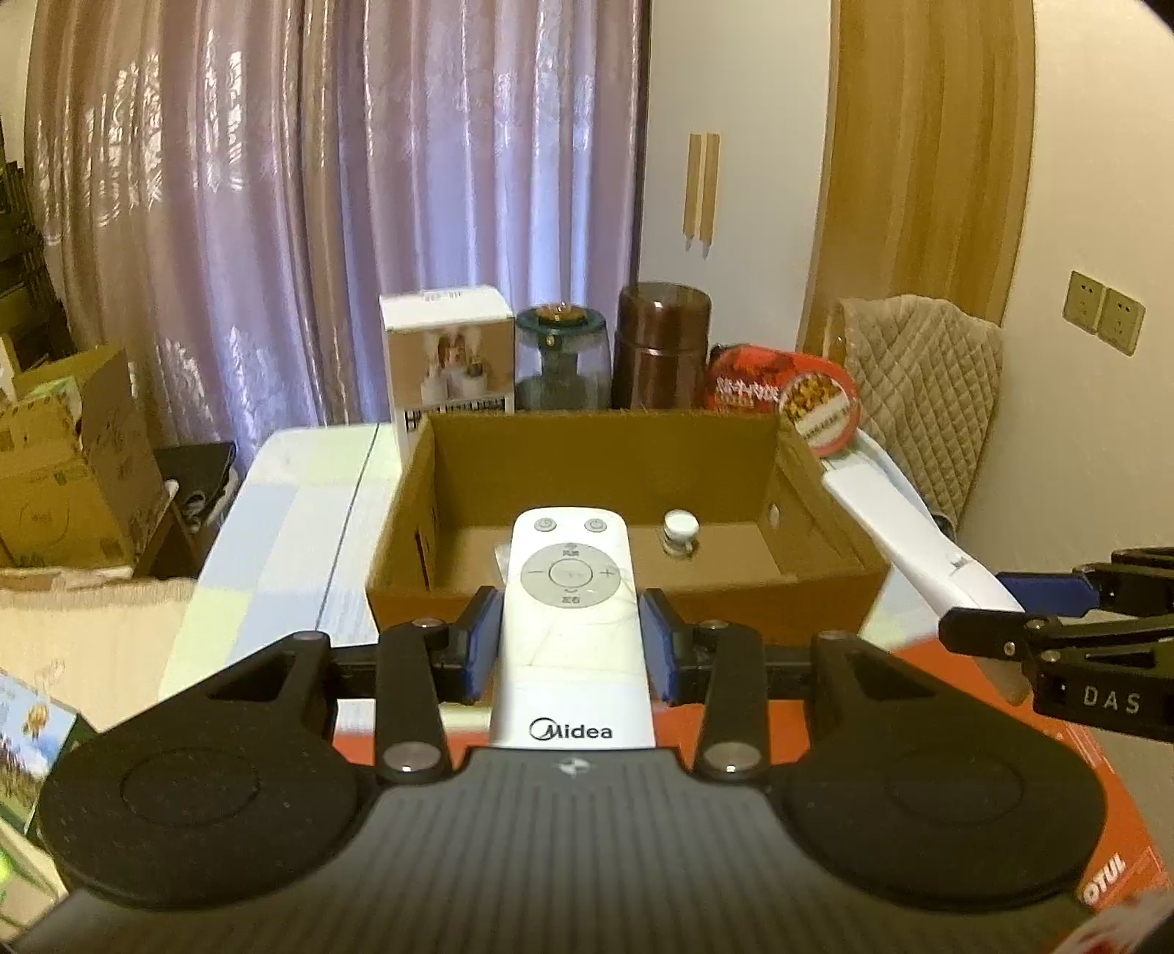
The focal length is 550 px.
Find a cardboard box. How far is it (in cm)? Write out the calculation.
Location: (446, 343)
Edge pixels: (387, 378), (514, 365)
Span in pixels = √((514 − 387)² + (378 − 365)²) = 128 px
Physical span ≈ 13.0 cm
Distance = focal length × physical span ÷ span in pixels = 550 × 13.0 ÷ 128 = 55.9 cm
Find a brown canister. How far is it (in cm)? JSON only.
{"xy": [662, 326], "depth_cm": 57.9}
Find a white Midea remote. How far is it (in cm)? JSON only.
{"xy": [572, 684], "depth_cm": 11.6}
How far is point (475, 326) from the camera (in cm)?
52.3
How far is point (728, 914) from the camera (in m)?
0.036
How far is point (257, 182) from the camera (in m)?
1.109
